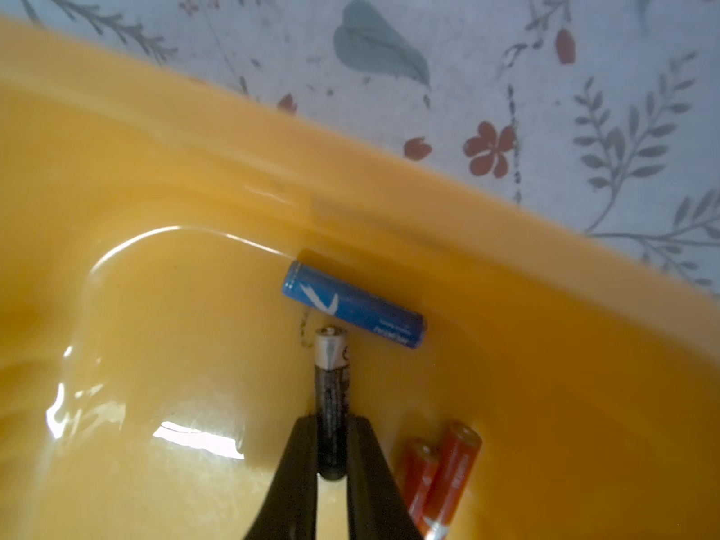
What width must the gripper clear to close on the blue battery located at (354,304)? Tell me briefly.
For the blue battery located at (354,304), the width is 10 millimeters.
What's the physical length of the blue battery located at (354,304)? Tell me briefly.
The longest side of the blue battery located at (354,304) is approximately 44 millimeters.
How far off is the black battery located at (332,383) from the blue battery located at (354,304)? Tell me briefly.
The blue battery located at (354,304) and the black battery located at (332,383) are 22 millimeters apart.
